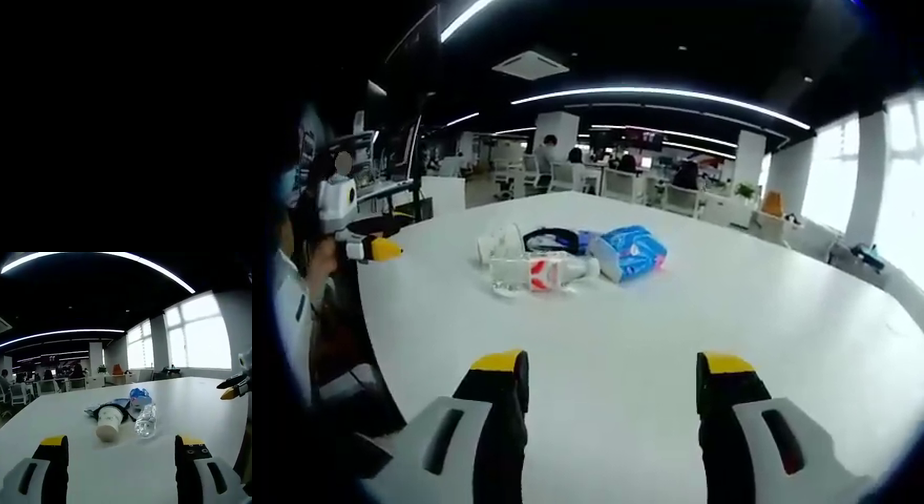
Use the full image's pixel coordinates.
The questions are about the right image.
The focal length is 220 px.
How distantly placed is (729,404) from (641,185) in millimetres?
3129

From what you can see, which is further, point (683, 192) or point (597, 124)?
point (597, 124)

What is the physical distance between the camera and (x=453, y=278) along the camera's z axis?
1.115 ft

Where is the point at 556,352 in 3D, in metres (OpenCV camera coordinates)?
(-0.064, 0.117, 0.244)

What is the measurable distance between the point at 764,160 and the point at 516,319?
260.50 inches

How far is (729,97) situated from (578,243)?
4479mm

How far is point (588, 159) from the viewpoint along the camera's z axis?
3891 millimetres

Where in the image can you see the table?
(756, 315)

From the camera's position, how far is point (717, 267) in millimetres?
540

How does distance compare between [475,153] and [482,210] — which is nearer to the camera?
[482,210]

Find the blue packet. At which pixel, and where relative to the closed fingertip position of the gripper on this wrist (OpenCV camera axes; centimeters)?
(630, 252), offset (2.9, -6.0, 29.6)

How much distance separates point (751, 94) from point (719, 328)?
15.009ft

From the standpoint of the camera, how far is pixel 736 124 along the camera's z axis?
14.630 feet

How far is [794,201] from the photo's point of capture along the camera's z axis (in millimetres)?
3419

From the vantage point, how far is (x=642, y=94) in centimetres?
417.3

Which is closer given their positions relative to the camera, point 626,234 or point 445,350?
point 445,350

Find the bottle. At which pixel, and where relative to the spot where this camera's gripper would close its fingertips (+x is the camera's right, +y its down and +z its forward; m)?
(537, 272), offset (-0.122, -0.028, 0.202)

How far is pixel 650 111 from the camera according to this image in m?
4.891

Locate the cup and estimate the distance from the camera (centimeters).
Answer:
(500, 245), 37.9 centimeters

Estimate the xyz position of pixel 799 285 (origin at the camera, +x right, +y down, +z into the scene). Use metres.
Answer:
(0.581, 0.095, 0.493)

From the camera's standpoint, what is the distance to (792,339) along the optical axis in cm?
28.3
